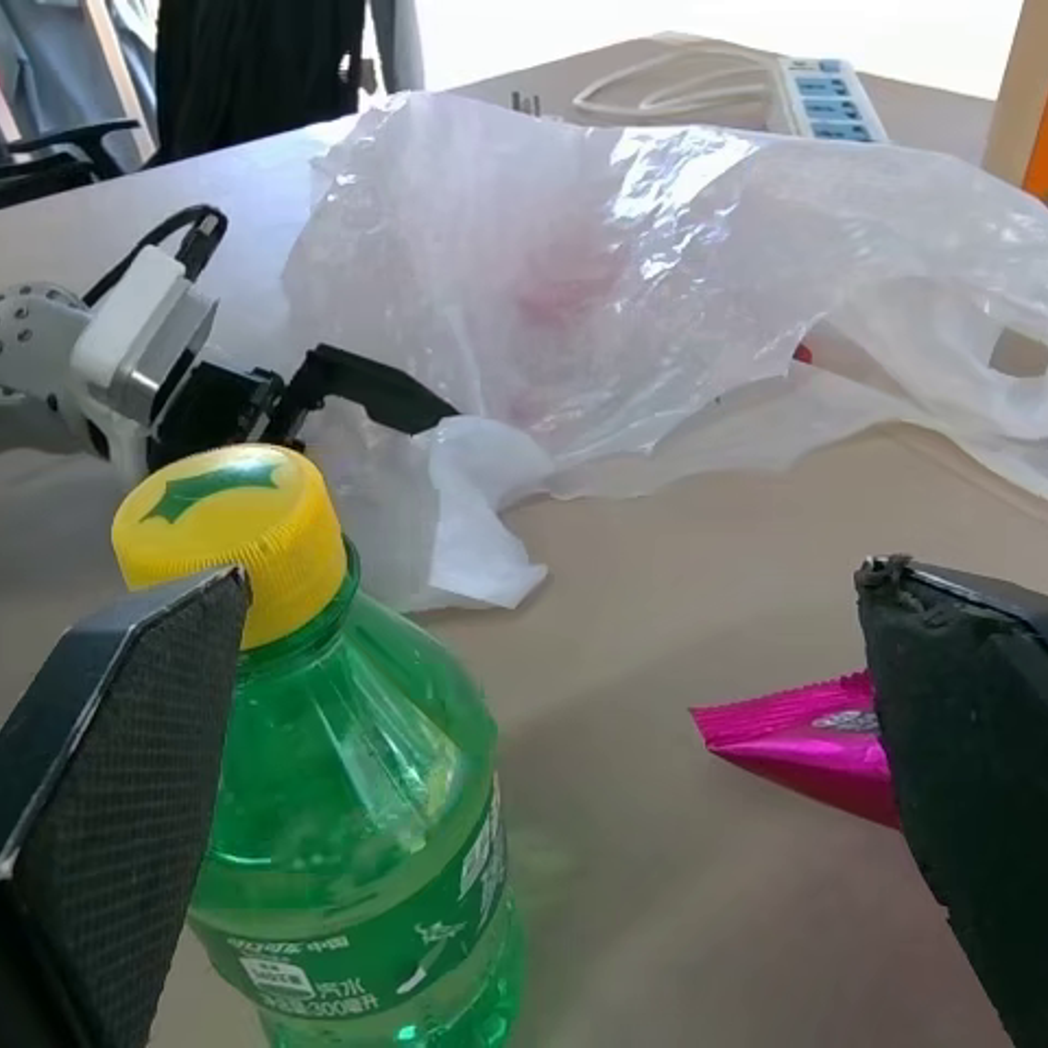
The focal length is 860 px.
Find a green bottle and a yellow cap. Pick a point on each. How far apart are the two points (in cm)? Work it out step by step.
Green bottle: at (352, 904), depth ≈ 13.1 cm
Yellow cap: at (249, 503), depth ≈ 11.4 cm
Gap across the image ≈ 6.2 cm
Depth gap = 13.1 - 11.4 = 1.7 cm
Straight-line distance = √(gap across the image² + depth gap²) = √(6.2² + 1.7²) = 6.4 cm
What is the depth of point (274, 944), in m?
0.132
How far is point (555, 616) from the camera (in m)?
0.293
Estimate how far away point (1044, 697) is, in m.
0.066
